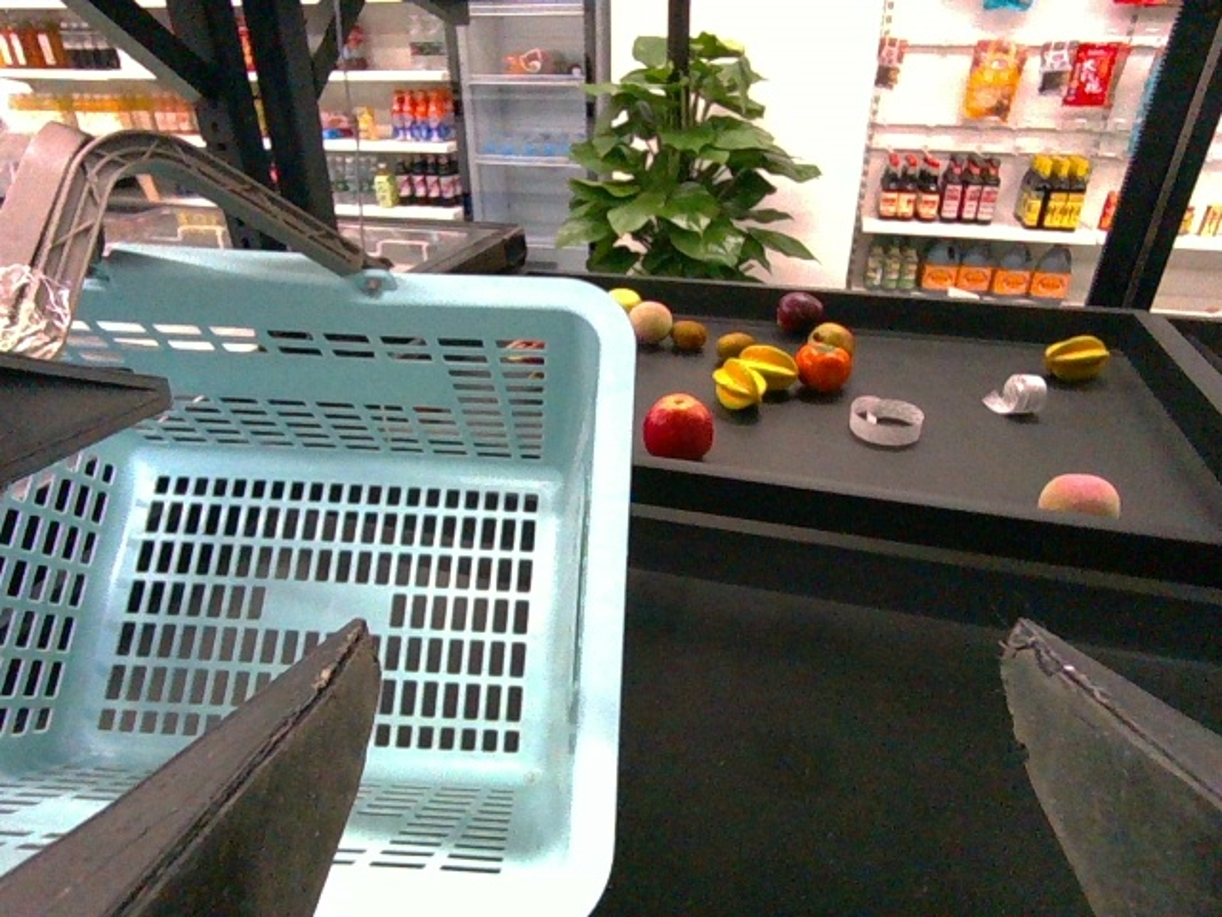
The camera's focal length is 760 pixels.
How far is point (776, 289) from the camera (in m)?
1.45
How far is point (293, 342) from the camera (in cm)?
36.4
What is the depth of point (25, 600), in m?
0.43
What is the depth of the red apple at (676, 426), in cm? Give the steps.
Real size ≈ 9.0 cm
Endpoints: (644, 426), (713, 426)
Size in pixels = 713 - 644 = 69 px
Depth = focal length × real size / size in pixels = 760 × 9.0 / 69 = 99.1 cm
